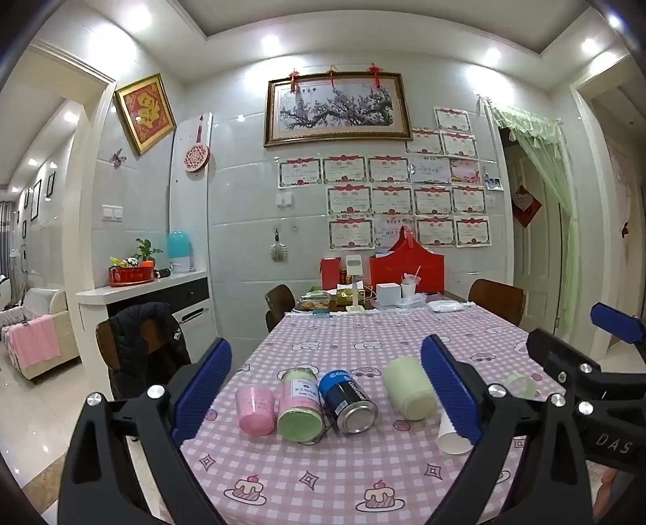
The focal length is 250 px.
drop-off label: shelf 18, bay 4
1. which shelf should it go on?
shelf 18
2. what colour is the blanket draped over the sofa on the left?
it's pink.
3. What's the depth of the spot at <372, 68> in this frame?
1.33 metres
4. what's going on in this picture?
a gripper with blue pads is reaching over a dining table with several cups and a can on a checkered tablecloth, in a room with lots of certificates on the wall.
